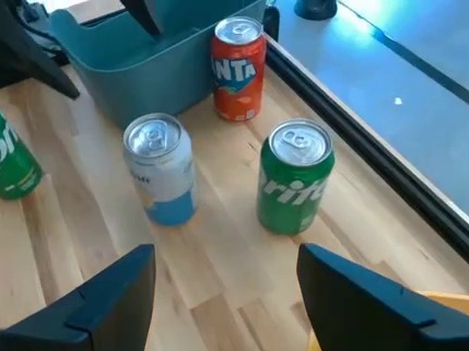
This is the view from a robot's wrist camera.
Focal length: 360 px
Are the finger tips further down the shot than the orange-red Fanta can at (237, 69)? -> Yes.
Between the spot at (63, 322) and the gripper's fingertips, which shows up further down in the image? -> The spot at (63, 322).
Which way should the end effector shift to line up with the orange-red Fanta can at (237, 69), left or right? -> Right.
